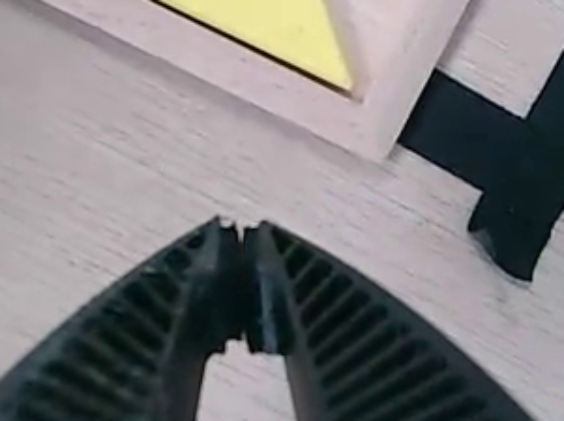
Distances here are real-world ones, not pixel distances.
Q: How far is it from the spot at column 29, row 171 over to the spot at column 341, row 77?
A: Roughly 0.073 m.
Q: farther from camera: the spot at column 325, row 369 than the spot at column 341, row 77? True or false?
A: False.
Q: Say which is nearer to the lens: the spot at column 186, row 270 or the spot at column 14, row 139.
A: The spot at column 186, row 270.
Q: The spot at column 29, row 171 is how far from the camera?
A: Roughly 0.191 m.
